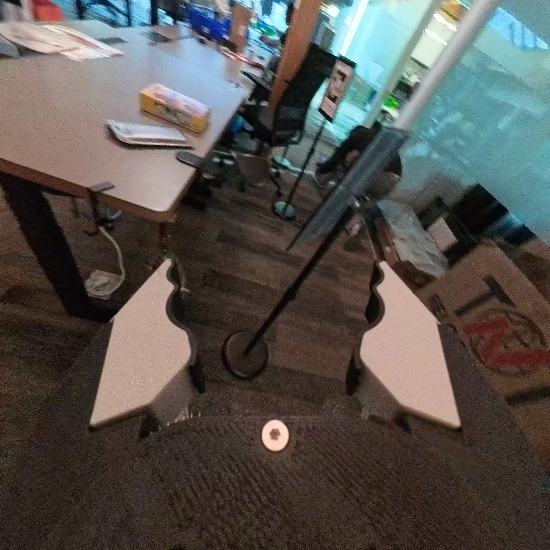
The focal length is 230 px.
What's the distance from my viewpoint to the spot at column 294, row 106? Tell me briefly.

Along the camera's viewing axis, the spot at column 294, row 106 is 1790 millimetres out.

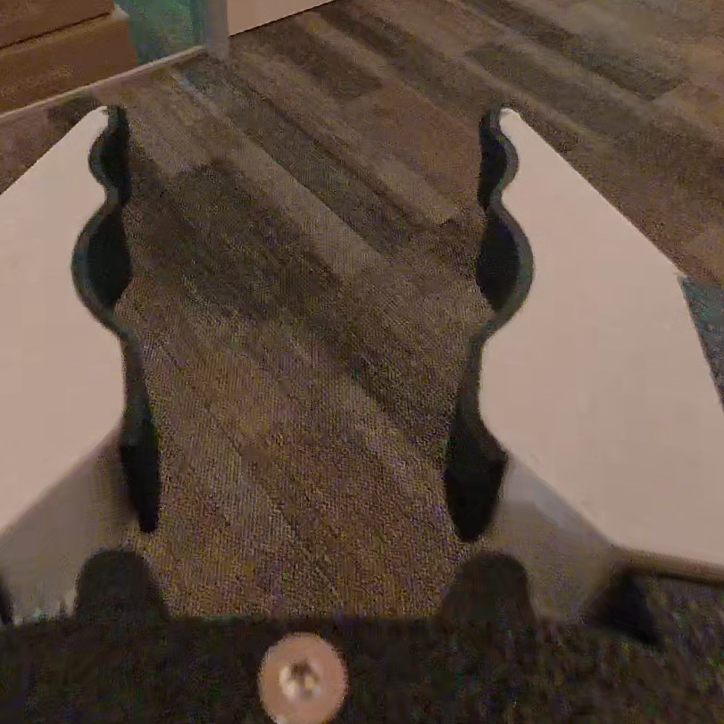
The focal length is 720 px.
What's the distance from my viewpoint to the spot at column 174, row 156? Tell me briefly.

Along the camera's viewing axis, the spot at column 174, row 156 is 1731 millimetres out.

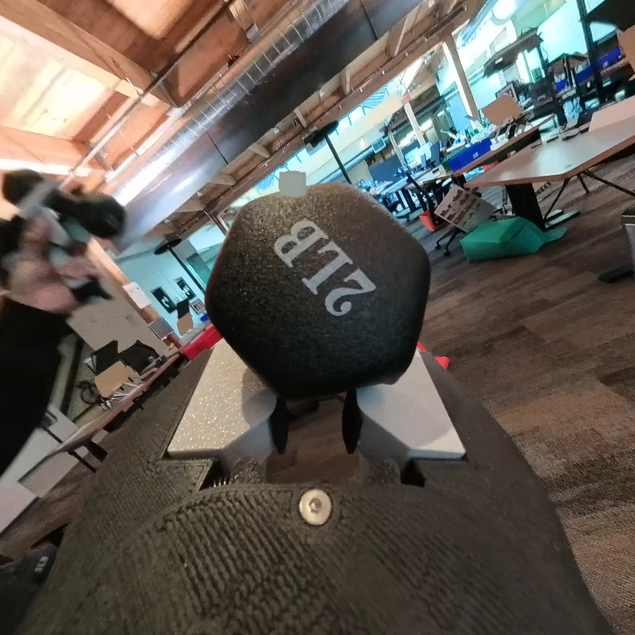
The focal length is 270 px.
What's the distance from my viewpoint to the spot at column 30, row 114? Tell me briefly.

Along the camera's viewing axis, the spot at column 30, row 114 is 2690 millimetres out.

